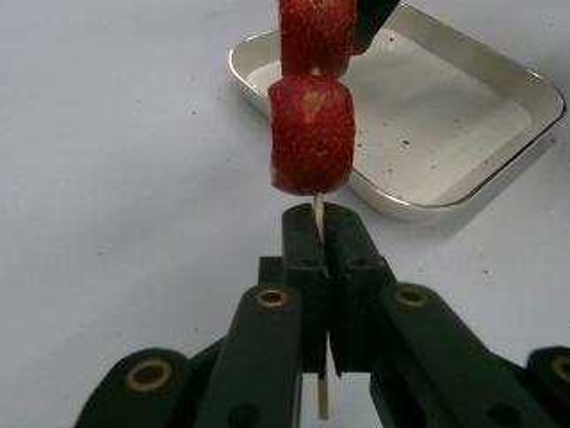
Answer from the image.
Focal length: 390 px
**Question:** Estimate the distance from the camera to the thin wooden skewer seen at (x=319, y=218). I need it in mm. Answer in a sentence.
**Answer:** The thin wooden skewer seen at (x=319, y=218) sits about 97 millimetres away.

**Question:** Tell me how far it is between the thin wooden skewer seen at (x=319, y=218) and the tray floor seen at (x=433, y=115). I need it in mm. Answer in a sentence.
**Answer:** The distance is about 158 millimetres.

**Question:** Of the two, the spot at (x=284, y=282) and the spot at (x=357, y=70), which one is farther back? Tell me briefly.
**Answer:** Probably the spot at (x=357, y=70).

